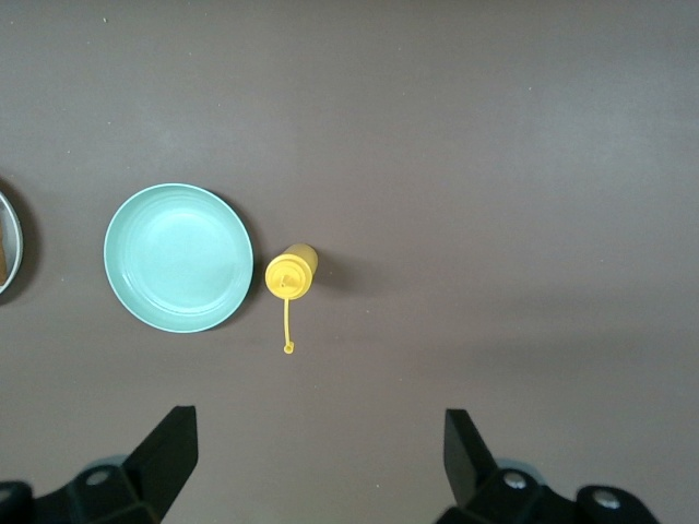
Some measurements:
> Please compute the straight-line distance between pixel (276, 237) and pixel (212, 385). [centimeters] Roughly is fine.
24
> How far is pixel (91, 362) from pixel (169, 492)? [centimeters] Roughly is fine.
58
> What's the distance from my viewpoint to pixel (91, 362)? [centimeters] Roughly is fine.
61
> Estimate the distance that separates pixel (510, 371) and pixel (210, 22). [centimeters] Roughly is fine.
61
